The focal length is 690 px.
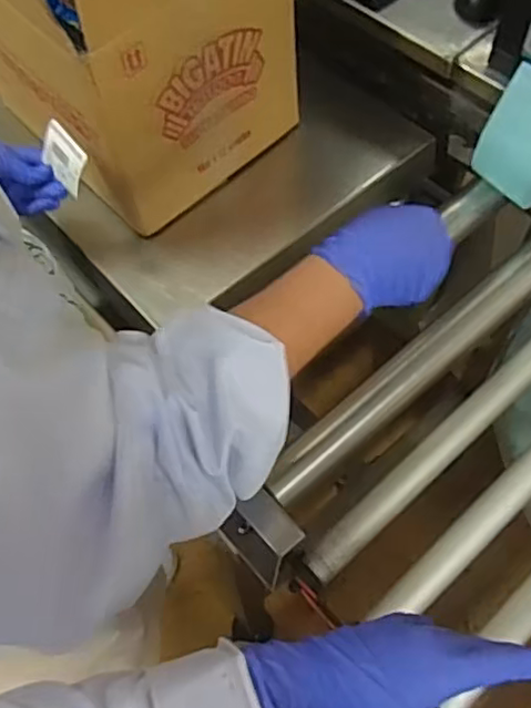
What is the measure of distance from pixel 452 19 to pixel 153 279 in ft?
1.481

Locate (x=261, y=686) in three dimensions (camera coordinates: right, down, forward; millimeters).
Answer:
(-3, 176, 373)

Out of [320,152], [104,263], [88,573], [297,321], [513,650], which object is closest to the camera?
[88,573]

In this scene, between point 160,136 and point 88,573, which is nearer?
point 88,573

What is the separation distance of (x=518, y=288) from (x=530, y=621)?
33.3 cm

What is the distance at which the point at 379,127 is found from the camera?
91.8 centimetres

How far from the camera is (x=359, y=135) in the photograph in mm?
933

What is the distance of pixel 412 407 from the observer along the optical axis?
67.7 cm

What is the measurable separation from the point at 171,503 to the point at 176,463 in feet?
0.133

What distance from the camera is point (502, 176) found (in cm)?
75.9

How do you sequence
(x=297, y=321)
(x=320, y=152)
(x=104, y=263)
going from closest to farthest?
(x=297, y=321) < (x=104, y=263) < (x=320, y=152)

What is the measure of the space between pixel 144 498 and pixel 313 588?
221 millimetres

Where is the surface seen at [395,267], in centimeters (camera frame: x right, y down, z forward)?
(9.5, -6.4, 50.9)

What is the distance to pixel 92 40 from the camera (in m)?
0.566

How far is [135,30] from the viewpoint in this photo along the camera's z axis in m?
0.592

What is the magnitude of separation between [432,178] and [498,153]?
0.139 metres

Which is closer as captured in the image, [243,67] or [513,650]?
[513,650]

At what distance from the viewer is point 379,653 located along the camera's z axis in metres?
0.396

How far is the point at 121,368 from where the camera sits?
43.2 cm

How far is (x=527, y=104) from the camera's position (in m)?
0.711

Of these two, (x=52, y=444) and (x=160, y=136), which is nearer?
(x=52, y=444)

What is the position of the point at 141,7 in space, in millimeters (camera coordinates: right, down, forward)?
(-108, -300, 586)

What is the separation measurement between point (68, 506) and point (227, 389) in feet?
0.422
